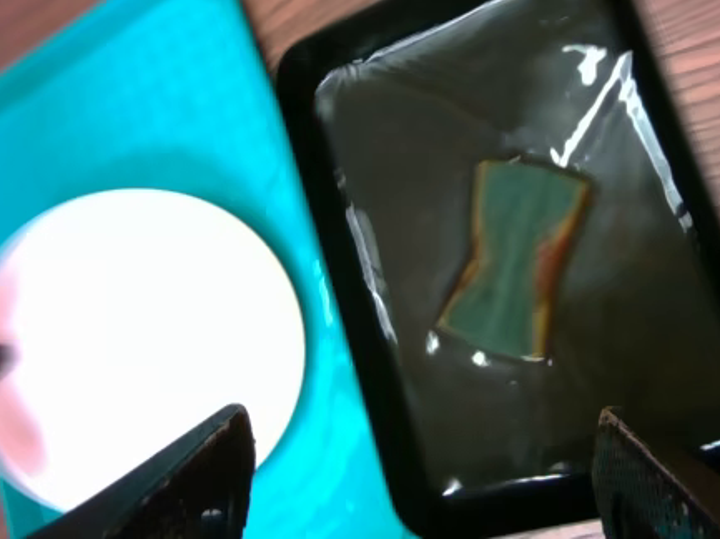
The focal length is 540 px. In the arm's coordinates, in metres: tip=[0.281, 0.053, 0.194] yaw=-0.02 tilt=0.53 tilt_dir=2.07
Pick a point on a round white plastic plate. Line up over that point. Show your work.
Round white plastic plate: at (135, 296)
Spot straight below the gripper: (526, 313)
Offset right in the picture ≈ -0.256 m
Offset up in the picture ≈ 0.002 m
Picture right, in the arm's axes = (cos(yaw), sin(yaw)) = (cos(-0.02), sin(-0.02)) = (1.000, -0.020)
Picture up, in the arm's axes = (-sin(yaw), cos(yaw)) = (0.020, 1.000)
Move = offset right × picture right + offset up × picture up = -0.256 × (1.000, -0.020) + 0.002 × (0.020, 1.000) = (-0.256, 0.007) m
Goal = tip + move = (0.281, 0.053) + (-0.256, 0.007) = (0.025, 0.060) m
Distance to move = √((-0.256)² + 0.007²) = 0.256 m
Lined up before moving (within 0.02 m)? 0.256 ≥ 0.02, so no
